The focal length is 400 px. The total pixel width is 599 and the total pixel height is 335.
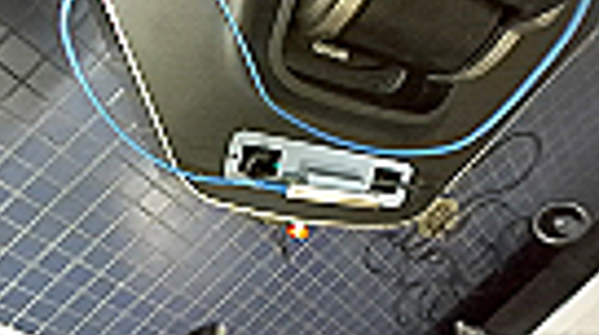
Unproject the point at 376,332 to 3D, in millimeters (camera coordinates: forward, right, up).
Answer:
(1121, 220, -474)

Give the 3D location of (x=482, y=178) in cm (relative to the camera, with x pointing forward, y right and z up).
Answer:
(104.1, 46.6, -2.9)

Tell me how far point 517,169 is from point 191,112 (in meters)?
0.989

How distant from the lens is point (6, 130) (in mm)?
584

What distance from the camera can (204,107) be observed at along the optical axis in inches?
14.00

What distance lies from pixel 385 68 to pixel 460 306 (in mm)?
1008

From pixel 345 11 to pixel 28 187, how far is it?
603 millimetres

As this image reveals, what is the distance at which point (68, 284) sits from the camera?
71.2 cm

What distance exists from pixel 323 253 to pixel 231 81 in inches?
25.63

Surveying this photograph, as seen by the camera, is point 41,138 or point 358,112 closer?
point 358,112

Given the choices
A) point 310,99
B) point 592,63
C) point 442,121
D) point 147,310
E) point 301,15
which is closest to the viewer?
point 301,15

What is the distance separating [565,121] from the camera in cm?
107.4

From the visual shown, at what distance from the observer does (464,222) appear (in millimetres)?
1080

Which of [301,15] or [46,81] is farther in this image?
[46,81]

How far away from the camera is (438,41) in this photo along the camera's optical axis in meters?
0.337

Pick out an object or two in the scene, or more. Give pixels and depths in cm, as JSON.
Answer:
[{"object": "floor", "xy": [41, 213], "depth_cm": 64.7}]

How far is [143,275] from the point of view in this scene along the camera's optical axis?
76.7cm

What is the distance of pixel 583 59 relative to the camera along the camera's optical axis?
3.305 feet
